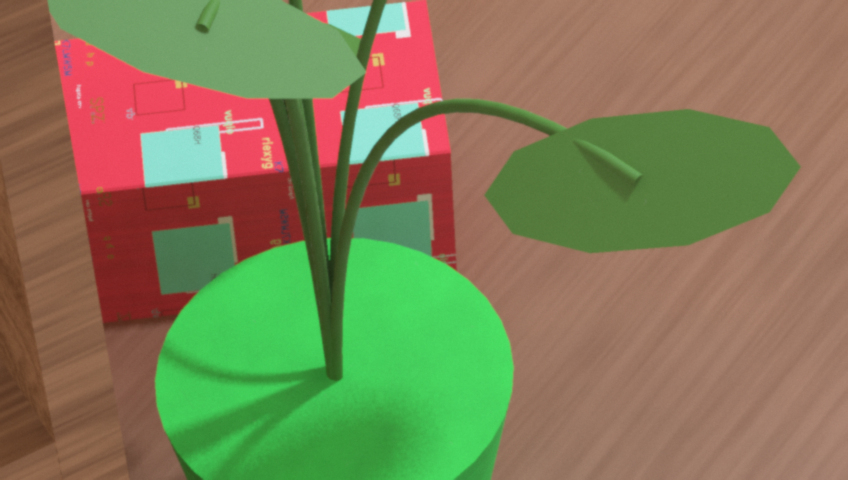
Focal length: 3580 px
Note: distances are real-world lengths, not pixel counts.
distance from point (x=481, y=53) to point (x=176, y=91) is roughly 0.16 m
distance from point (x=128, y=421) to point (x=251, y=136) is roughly 0.11 m
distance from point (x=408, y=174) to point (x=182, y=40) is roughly 0.35 m
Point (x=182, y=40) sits 0.93 m from the camera.
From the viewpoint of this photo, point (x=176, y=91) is 1.29 m away.
